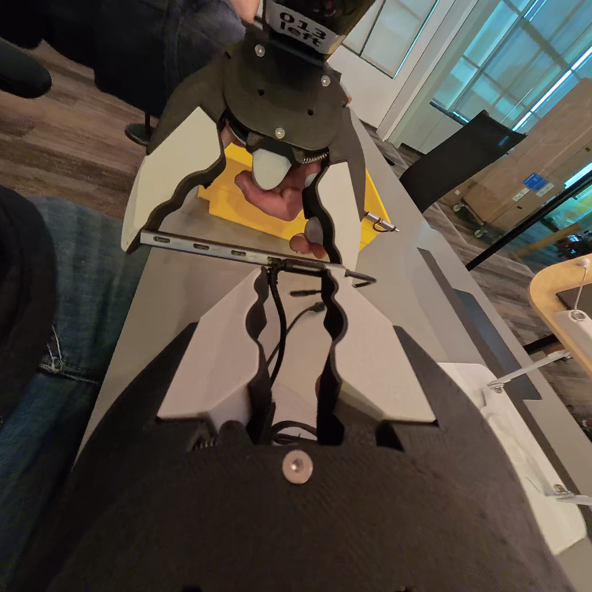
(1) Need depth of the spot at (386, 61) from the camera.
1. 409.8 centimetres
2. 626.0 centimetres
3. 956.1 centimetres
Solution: 1.
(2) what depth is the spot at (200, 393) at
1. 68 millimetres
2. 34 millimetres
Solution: 1.
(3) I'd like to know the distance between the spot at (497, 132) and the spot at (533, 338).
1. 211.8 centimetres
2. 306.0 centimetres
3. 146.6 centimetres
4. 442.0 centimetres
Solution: 1.
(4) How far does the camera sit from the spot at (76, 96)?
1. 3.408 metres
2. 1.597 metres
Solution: 2.
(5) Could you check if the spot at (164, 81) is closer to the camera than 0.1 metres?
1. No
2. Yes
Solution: 1.
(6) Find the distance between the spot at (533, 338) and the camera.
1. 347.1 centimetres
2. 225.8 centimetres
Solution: 2.
